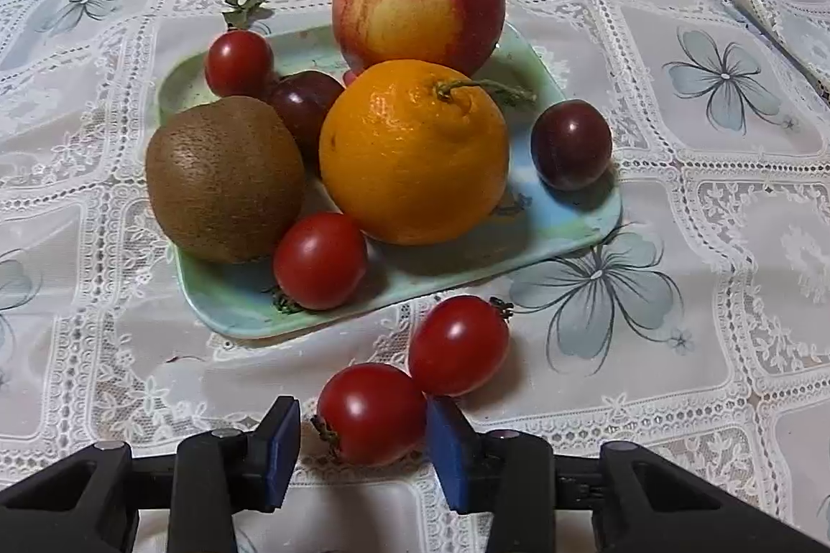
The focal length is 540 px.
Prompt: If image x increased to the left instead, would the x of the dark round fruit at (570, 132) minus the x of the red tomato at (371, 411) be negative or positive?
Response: negative

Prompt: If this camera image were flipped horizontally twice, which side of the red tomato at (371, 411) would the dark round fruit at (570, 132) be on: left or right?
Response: right

